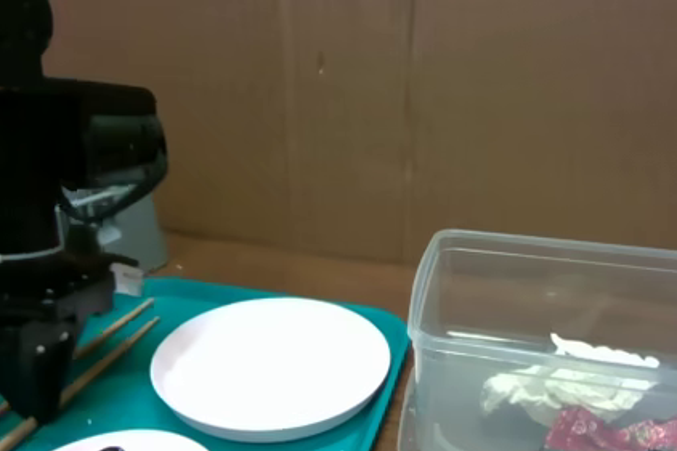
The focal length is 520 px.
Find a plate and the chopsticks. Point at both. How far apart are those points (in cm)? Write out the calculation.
Plate: pixel (273, 368), depth ≈ 42.8 cm
Chopsticks: pixel (7, 445), depth ≈ 33.4 cm
Offset in the image plane ≈ 15.8 cm
Depth offset = 42.8 - 33.4 = 9.4 cm
Total distance = √(offset in the image plane² + depth offset²) = √(15.8² + 9.4²) = 18.4 cm
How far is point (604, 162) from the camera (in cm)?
53.8
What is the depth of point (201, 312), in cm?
51.7
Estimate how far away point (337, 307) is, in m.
0.484
